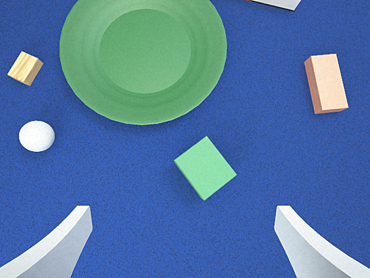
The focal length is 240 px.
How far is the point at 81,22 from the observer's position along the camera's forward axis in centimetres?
34.9

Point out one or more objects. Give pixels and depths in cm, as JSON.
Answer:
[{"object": "plate", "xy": [143, 57], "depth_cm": 35.5}, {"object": "block", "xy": [205, 168], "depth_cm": 29.5}, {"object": "ball", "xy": [36, 136], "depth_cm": 29.6}]

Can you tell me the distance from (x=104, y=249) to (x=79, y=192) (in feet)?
0.26

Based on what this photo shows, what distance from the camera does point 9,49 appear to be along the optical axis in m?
0.35

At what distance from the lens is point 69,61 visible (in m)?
0.34

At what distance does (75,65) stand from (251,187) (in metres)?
0.29

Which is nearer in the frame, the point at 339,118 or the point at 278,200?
the point at 278,200

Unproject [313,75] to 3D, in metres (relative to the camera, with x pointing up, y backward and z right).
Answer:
(0.089, -0.348, 0.181)

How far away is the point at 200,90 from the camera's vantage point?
1.102ft

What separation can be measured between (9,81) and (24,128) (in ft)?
0.33

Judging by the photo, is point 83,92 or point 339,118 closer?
point 83,92

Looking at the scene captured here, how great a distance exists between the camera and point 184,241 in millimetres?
318

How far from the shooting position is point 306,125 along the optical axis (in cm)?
35.0

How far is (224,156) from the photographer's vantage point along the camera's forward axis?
1.110 ft

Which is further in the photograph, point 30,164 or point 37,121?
point 30,164

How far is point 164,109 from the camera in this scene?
1.085ft

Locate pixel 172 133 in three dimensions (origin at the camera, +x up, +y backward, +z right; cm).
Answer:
(0.8, -34.1, -1.6)

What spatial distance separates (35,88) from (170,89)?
0.19 meters
